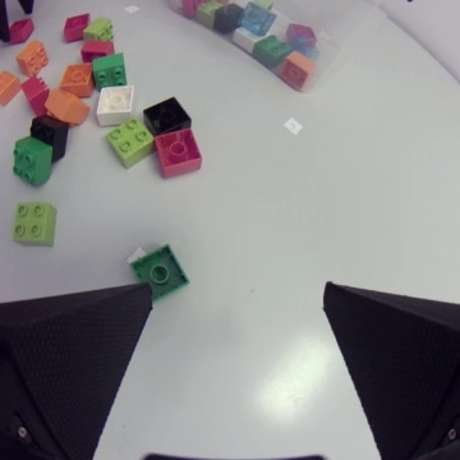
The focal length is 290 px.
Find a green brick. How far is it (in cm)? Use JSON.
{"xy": [157, 270], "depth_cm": 19.6}
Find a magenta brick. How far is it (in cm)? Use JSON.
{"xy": [178, 153], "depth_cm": 23.5}
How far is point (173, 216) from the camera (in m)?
0.229
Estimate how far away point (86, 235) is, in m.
0.209
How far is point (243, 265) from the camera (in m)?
0.229
